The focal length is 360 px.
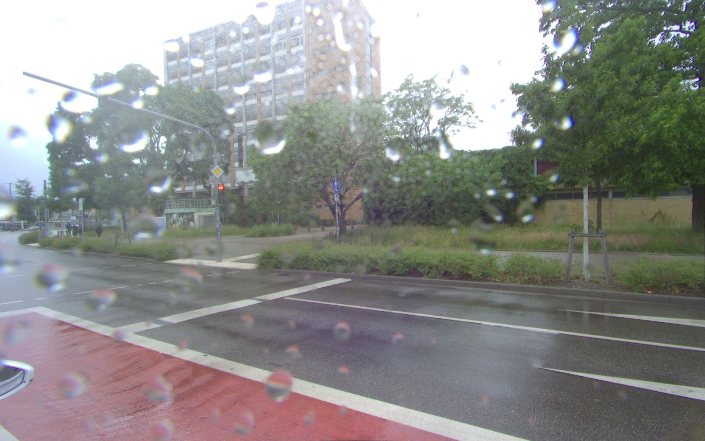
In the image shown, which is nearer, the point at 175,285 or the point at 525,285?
the point at 525,285

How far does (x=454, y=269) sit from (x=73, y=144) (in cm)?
4956

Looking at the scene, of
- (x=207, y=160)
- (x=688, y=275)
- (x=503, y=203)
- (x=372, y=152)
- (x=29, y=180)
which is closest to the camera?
(x=688, y=275)

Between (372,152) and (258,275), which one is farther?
(372,152)

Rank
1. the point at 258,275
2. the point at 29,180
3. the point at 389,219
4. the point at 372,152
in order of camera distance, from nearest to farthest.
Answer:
the point at 258,275
the point at 372,152
the point at 389,219
the point at 29,180

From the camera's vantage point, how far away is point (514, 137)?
7982 millimetres

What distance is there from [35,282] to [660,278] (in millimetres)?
15582

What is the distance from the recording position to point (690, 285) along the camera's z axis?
7350 millimetres

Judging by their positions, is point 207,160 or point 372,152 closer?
point 372,152

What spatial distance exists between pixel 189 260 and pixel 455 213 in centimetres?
1496

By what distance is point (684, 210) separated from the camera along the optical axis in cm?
2229

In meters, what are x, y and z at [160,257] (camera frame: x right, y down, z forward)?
(-8.77, 1.34, 16.39)

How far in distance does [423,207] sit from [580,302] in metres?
19.3

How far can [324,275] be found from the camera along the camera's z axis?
1088 centimetres

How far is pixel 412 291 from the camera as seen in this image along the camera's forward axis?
8.18 meters

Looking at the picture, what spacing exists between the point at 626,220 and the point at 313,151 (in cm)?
2103

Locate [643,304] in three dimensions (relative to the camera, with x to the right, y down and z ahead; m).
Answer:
(5.51, 1.41, 6.84)

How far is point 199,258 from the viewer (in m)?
16.2

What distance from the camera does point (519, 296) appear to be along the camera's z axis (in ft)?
26.1

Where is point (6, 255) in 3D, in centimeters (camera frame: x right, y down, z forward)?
(-1939, 153, 2016)

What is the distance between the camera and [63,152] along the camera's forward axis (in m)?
44.7

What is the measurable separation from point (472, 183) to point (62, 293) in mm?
20658

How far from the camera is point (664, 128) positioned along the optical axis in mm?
10129
